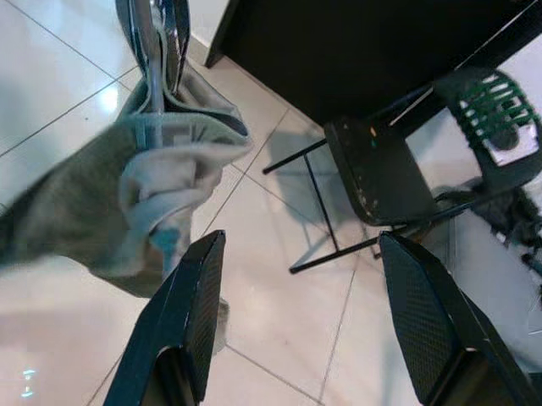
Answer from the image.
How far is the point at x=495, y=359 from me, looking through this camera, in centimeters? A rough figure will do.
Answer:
About 7cm.
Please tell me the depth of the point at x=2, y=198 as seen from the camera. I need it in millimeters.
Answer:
About 771mm.
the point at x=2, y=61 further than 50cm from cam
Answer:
Yes.
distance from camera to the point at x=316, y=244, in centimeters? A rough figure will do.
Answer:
About 111cm.
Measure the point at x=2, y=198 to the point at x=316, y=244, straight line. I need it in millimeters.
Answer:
About 840mm.
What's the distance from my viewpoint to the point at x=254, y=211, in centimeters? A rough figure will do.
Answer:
About 105cm.
